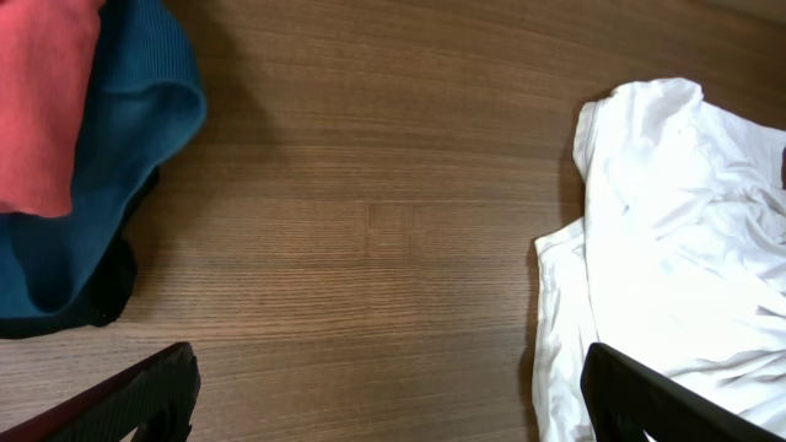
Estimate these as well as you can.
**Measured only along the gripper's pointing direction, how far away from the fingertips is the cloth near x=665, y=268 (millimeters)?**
269

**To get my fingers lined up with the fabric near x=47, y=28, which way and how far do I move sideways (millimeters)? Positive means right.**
-134

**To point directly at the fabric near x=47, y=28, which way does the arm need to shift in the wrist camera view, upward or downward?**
up

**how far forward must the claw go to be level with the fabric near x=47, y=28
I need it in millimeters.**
100

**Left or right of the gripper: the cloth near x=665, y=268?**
right

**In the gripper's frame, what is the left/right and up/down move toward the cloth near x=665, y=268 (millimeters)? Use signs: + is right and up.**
(275, -146)

